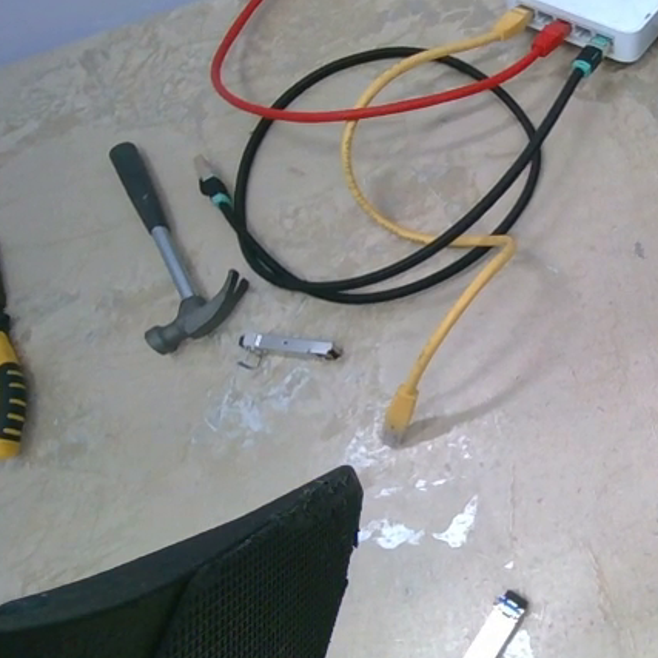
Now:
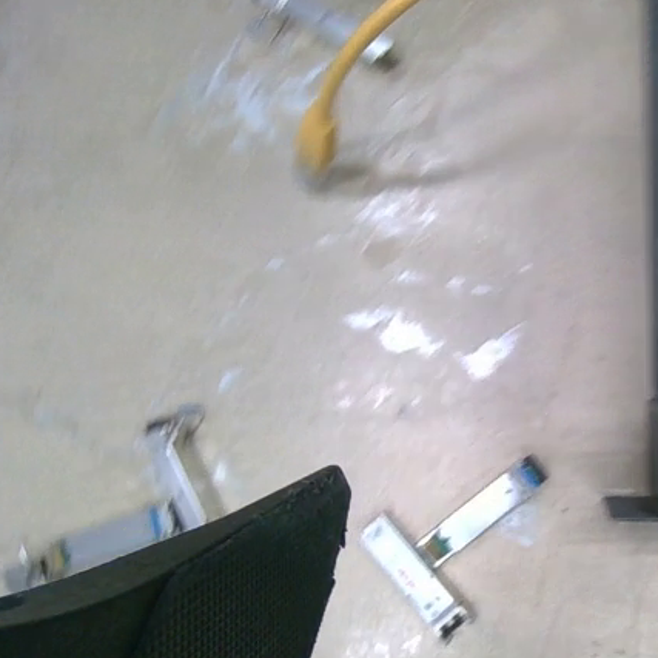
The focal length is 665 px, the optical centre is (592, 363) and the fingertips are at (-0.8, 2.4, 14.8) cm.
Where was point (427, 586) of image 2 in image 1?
out of view
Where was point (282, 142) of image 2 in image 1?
[277, 430]
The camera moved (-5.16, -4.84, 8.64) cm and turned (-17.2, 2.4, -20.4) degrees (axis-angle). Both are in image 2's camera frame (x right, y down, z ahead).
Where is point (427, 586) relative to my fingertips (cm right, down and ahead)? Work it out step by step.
Match in image 1: out of view, so can't triangulate
Depth by eye ≈ 26.8 cm
Right of the camera = (x − centre x) × depth / focal length = (427 − 592) × 26.8 / 665 = -6.6 cm
Down from the camera = (y − centre y) × depth / focal length = (586 − 363) × 26.8 / 665 = 9.0 cm
Offset = (right, down, depth) − fingertips = (-6.6, 9.0, 26.8) − (-0.8, 2.4, 14.8) = (-5.8, 6.6, 12.0) cm
Between the fingers? no
